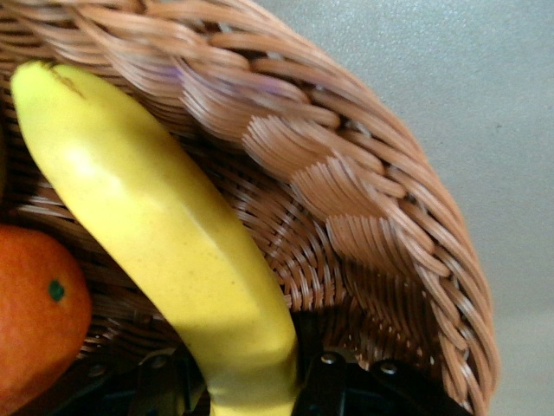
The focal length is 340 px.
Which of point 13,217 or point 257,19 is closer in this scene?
point 257,19

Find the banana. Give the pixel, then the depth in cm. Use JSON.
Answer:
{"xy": [164, 243], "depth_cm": 8.9}

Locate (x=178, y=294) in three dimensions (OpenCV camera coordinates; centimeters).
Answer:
(-2.9, 2.4, 9.6)

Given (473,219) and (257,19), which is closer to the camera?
(257,19)

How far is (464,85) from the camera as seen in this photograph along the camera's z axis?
0.420ft

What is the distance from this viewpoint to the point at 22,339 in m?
0.110

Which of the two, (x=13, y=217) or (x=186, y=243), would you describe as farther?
(x=13, y=217)

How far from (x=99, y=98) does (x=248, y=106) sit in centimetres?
3.7

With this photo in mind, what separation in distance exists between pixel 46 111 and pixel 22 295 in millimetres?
70

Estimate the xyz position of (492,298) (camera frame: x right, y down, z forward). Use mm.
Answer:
(103, 43, 160)

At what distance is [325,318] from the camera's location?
0.498 feet

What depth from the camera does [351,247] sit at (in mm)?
117

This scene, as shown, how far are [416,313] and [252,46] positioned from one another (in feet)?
0.294

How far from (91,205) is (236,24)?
0.057m

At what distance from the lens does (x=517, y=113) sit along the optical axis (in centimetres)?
13.1

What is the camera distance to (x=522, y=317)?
163 mm

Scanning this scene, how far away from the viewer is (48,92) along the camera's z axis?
8.0 cm

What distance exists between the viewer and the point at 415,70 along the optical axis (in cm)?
12.7
